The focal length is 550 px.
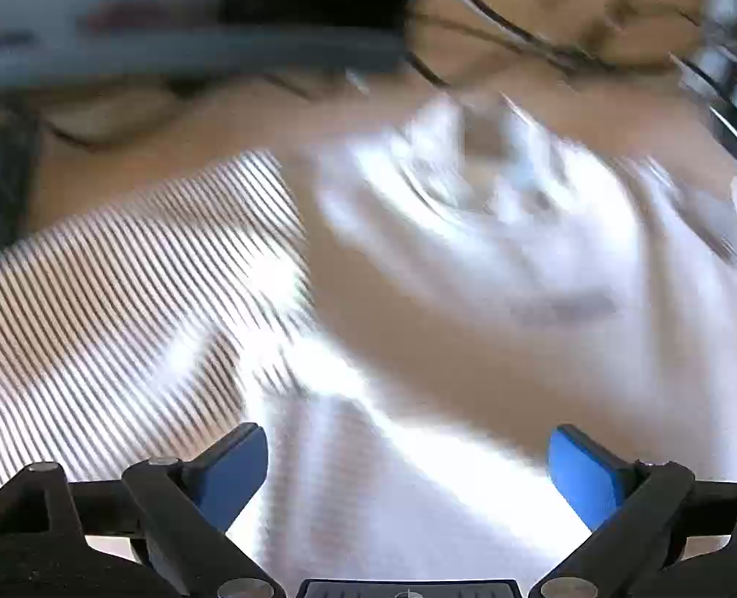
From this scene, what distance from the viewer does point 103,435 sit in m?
0.168

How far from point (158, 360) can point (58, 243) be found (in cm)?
6.4

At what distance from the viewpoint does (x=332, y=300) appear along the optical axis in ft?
0.685

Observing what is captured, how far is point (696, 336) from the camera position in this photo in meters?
0.231

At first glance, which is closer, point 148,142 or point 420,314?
point 420,314

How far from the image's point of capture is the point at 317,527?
0.162 m

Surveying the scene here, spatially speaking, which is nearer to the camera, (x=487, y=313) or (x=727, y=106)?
(x=487, y=313)

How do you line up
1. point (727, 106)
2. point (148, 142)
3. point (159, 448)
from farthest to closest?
point (727, 106) > point (148, 142) > point (159, 448)

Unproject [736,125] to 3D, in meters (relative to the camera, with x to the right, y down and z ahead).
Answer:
(0.338, -0.161, 0.403)

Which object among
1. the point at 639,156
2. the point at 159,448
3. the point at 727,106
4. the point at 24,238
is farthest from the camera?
the point at 727,106

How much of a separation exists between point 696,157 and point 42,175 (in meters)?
0.462

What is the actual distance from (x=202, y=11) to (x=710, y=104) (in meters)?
0.478

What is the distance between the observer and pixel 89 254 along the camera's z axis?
0.196 meters

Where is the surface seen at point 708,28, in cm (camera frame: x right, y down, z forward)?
(32.4, -26.3, 40.5)

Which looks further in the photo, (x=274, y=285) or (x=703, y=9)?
(x=703, y=9)

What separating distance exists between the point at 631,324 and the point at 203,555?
218 mm

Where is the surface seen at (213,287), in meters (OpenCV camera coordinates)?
(-0.059, -0.004, 0.202)

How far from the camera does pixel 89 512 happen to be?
0.275 feet

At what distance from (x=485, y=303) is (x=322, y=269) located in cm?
7.0

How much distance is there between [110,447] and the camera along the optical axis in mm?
167

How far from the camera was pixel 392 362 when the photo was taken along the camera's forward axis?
0.197 metres

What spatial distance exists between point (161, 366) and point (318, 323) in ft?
0.197

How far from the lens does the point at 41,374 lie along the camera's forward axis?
0.173 metres
